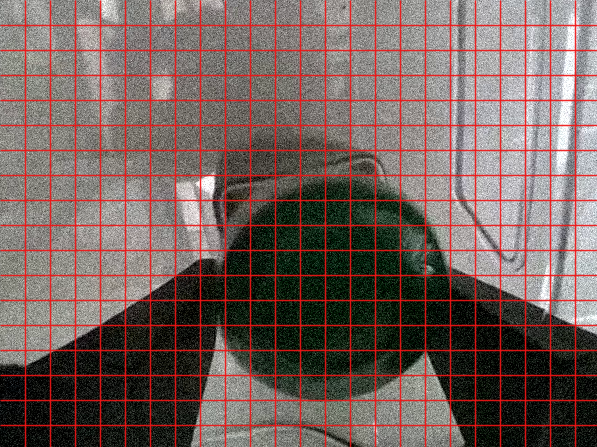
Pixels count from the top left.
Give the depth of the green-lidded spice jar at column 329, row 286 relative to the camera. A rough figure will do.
about 83 millimetres
